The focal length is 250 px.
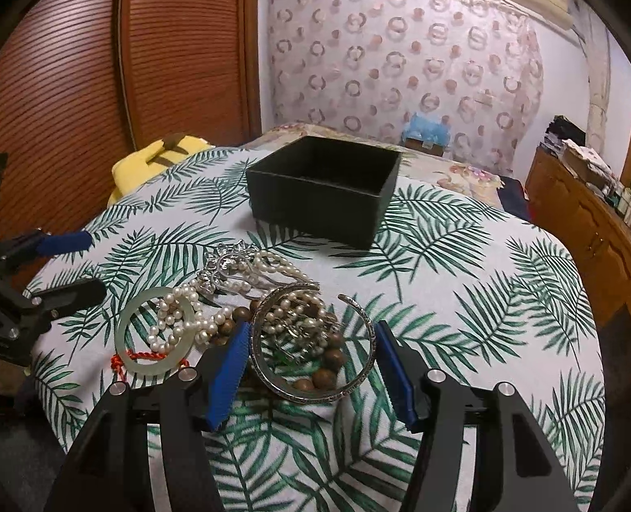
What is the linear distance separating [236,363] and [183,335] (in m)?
0.075

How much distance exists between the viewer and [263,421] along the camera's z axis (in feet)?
0.388

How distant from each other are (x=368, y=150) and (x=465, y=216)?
145 mm

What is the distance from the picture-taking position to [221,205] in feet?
0.924

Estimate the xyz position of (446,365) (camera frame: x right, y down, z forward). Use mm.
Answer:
(88, 73, 141)

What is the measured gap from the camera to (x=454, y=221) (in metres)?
0.262

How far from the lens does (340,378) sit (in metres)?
0.139

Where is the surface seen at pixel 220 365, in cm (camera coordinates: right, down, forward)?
(-3.4, 3.9, 8.0)

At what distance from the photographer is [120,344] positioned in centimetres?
13.5

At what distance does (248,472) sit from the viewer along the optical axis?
9.4 cm

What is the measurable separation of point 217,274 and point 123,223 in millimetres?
202

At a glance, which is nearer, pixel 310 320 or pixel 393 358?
pixel 393 358

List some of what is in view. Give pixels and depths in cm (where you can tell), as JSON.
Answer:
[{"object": "silver bangle", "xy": [313, 347]}, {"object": "leaf-print cloth", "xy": [456, 273], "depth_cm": 20.2}, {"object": "black box", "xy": [325, 188], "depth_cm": 19.7}, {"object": "silver ornament", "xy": [223, 266], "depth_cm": 19.5}, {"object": "red cord", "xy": [145, 355]}]

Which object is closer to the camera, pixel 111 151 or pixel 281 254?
pixel 281 254

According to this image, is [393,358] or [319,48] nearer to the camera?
[393,358]

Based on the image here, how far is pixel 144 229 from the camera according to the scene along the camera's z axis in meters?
0.251

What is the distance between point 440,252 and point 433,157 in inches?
47.92

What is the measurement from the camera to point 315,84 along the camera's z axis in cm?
178.5
